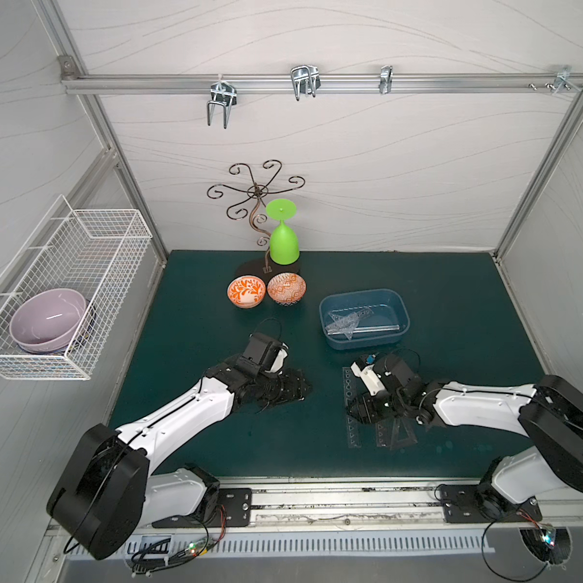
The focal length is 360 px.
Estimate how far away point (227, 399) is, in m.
0.58
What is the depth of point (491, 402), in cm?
54.3
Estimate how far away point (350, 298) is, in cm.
106.7
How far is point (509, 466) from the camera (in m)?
0.61
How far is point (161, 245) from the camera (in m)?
1.21
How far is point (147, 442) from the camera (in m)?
0.45
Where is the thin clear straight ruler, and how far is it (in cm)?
(347, 329), 102.4 cm
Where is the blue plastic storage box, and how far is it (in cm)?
(354, 319), 105.2 cm
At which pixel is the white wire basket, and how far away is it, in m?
(83, 265), 0.770 m
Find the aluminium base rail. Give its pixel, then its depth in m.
(385, 506), 0.768 m
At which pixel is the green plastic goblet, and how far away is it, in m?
(283, 246), 0.940 m
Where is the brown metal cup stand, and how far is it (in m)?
(264, 266), 1.155 m
